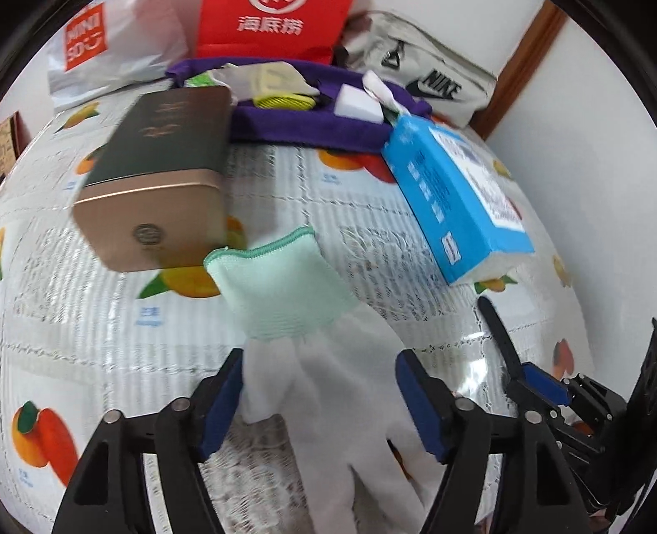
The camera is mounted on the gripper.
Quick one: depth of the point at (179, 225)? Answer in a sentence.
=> Relative to the camera, the point at (179, 225) sits at a depth of 10.6 centimetres.
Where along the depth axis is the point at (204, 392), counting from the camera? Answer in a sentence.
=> Along the camera's viewing axis, the point at (204, 392) is 7.4 centimetres out.
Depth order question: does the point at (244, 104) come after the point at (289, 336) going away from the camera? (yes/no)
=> Yes
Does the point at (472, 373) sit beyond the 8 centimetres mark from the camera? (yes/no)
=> Yes
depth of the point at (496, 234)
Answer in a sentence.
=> From where the picture was taken, the point at (496, 234) is about 14.9 centimetres away.
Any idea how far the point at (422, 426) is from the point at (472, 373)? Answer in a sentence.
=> A straight line from the point at (422, 426) to the point at (472, 373) would be 11.0 centimetres long.
